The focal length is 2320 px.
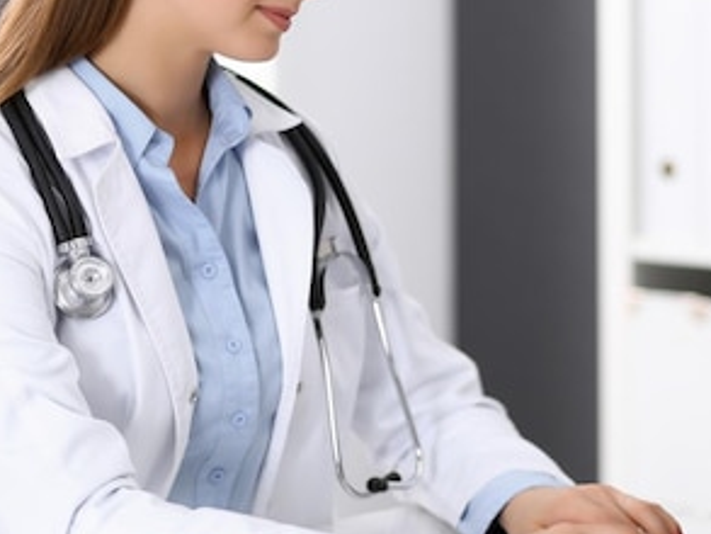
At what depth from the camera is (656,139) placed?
3.02 meters

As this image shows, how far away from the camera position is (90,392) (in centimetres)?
183

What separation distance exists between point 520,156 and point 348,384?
4.51 ft

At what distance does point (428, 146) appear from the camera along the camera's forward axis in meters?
3.38

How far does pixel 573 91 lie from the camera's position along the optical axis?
333cm

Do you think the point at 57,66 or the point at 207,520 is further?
the point at 57,66

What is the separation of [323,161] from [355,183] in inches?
47.0

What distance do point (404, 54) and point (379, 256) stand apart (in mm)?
1238

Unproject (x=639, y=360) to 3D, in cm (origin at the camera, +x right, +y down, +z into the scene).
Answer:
(37, 12, 305)

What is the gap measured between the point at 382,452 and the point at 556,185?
134 cm

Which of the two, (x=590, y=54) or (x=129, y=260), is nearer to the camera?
(x=129, y=260)

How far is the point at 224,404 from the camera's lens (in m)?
1.92

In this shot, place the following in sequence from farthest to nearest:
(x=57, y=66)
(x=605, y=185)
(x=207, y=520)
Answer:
1. (x=605, y=185)
2. (x=57, y=66)
3. (x=207, y=520)

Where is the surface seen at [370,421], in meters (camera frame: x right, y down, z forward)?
(0.01, 0.14, 2.10)

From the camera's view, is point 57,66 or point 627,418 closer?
point 57,66

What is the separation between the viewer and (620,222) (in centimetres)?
305

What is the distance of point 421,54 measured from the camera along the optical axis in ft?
11.0

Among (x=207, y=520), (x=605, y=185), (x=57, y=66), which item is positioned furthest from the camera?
(x=605, y=185)

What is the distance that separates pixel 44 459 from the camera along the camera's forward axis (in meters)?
1.68

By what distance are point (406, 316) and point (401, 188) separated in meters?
1.25

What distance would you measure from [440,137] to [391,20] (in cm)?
21

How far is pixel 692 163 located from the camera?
9.82 feet

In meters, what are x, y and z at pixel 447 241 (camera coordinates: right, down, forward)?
(0.14, -0.04, 3.43)
